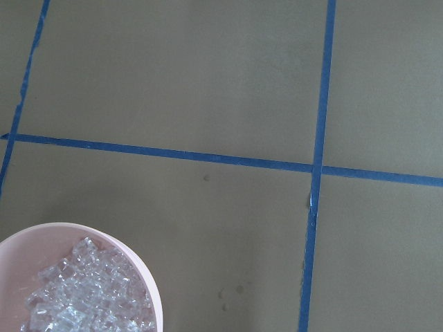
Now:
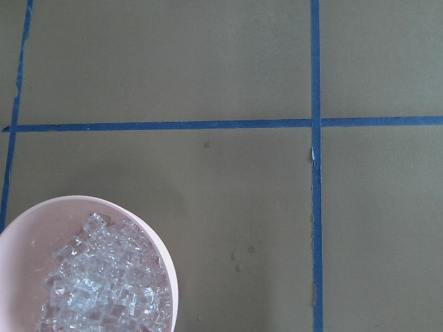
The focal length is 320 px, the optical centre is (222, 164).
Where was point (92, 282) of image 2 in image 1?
[76, 311]
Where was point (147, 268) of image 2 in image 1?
[133, 300]
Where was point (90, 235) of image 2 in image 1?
[79, 260]
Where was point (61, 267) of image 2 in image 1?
[46, 289]
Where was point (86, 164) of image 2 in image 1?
[82, 182]
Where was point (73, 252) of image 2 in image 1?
[59, 275]
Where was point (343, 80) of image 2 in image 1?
[348, 130]
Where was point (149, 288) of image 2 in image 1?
[134, 322]
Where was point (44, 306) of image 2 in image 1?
[24, 327]
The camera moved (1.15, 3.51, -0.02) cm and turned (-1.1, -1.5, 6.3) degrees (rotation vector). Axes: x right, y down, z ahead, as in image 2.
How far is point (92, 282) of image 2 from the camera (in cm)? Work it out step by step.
Same point in image 1: (76, 311)
Lens distortion: small
With the camera's turn undone = (76, 311) rotated by (1.1, 1.5, -6.3) degrees = (103, 316)
Shift in y = 316 - 282 = 34 px
Pixels from centre = 316 - 164 = 152 px
Depth = (focal length * move down - pixels from centre * move ahead) / shift = (320 * 3.51 - 152 * (-0.02)) / 34 = (1123.2 - (-3.04)) / 34 = 1126.24 / 34 = 33.1 cm
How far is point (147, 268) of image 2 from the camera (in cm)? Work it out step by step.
Same point in image 1: (133, 300)
Lens distortion: small
With the camera's turn undone = (133, 300) rotated by (1.1, 1.5, -6.3) degrees = (157, 300)
Shift in y = 300 - 268 = 32 px
Pixels from centre = 300 - 164 = 136 px
Depth = (focal length * move down - pixels from centre * move ahead) / shift = (320 * 3.51 - 136 * (-0.02)) / 32 = (1123.2 - (-2.72)) / 32 = 1125.92 / 32 = 35.2 cm
